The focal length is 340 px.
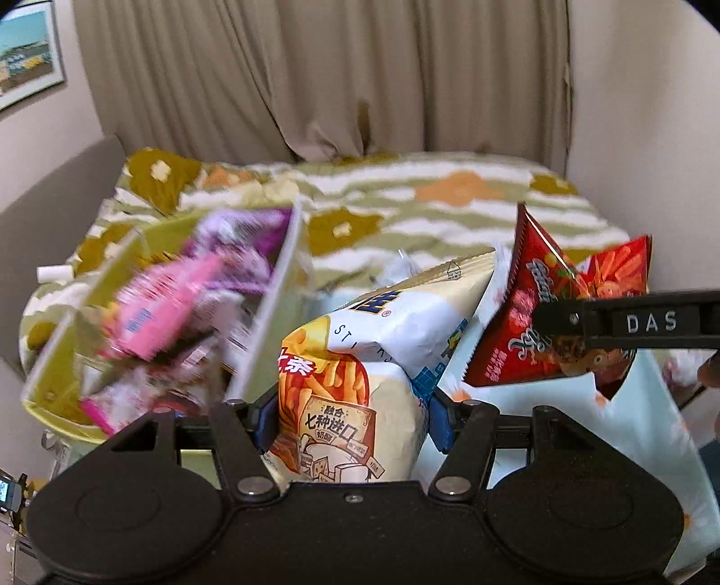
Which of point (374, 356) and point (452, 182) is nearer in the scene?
point (374, 356)

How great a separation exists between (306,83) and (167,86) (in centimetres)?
66.8

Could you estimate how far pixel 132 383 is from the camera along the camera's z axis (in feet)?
0.869

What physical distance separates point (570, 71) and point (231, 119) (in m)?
1.483

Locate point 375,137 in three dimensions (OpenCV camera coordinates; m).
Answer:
(0.088, -0.718, 1.234)

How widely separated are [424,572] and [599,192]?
1.410 metres

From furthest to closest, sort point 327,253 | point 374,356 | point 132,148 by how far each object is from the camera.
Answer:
point 132,148 > point 327,253 > point 374,356

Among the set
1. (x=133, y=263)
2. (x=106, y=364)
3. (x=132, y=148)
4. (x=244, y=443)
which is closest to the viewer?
(x=244, y=443)

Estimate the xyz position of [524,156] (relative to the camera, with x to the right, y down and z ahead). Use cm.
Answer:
(75.1, -69.4, 123.0)

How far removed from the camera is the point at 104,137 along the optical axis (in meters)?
1.174

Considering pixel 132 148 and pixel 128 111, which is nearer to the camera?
pixel 128 111

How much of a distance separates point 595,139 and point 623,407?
3.914 ft

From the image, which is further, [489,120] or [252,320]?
[489,120]

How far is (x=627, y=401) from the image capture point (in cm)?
25.6

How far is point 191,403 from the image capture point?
0.817 ft

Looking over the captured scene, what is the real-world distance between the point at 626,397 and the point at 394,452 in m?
0.320

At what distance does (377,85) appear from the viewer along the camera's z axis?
3.500 ft

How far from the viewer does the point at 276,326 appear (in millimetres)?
249

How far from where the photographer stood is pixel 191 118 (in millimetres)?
1208

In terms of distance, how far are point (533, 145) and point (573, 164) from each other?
0.202 meters

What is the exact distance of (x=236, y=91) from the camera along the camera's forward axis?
1.127 m

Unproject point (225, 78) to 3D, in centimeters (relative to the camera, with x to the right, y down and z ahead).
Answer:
(-54.3, -98.7, 107.9)

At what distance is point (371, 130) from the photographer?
3.965 ft
